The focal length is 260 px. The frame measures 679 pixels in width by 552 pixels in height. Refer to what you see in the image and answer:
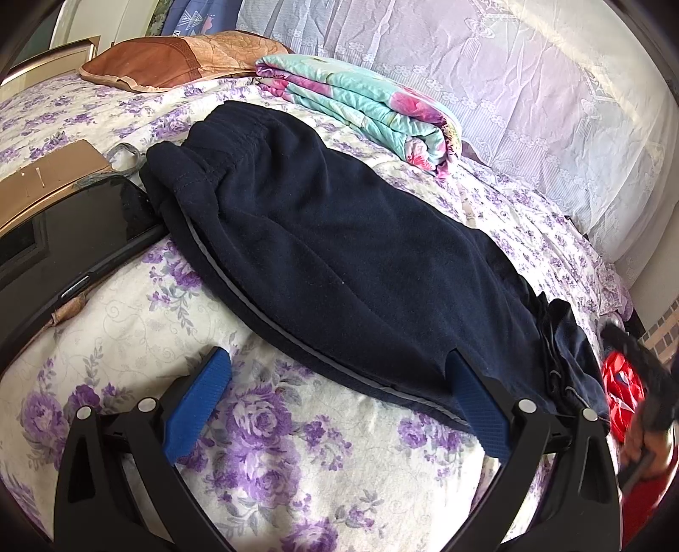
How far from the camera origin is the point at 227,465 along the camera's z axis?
0.07m

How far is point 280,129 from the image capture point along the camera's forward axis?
0.16m

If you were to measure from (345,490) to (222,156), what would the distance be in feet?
0.56

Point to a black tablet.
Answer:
[85,229]

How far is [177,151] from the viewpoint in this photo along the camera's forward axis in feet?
0.36

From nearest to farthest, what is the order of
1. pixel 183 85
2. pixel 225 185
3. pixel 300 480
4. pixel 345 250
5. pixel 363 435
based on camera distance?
pixel 300 480 → pixel 363 435 → pixel 225 185 → pixel 345 250 → pixel 183 85

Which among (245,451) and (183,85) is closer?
(245,451)

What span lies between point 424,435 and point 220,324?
4.10 inches

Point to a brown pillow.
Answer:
(170, 60)

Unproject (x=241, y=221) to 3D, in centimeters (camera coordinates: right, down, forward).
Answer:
(-4.5, -2.8, 11.7)

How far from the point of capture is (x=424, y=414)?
0.11 m

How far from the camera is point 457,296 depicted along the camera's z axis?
0.536ft

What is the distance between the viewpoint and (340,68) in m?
0.38

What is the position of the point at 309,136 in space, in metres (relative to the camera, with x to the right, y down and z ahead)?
(-0.020, -0.104, 0.169)

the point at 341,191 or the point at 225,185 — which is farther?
the point at 341,191

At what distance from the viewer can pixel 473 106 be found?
58.9 cm

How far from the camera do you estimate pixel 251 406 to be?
0.09 m

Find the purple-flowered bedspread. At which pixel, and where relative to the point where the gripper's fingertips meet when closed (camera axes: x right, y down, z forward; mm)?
(263,425), offset (-26, 18, -49)

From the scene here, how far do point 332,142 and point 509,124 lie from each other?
26.37 inches

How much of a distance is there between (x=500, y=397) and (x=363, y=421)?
2.20 inches
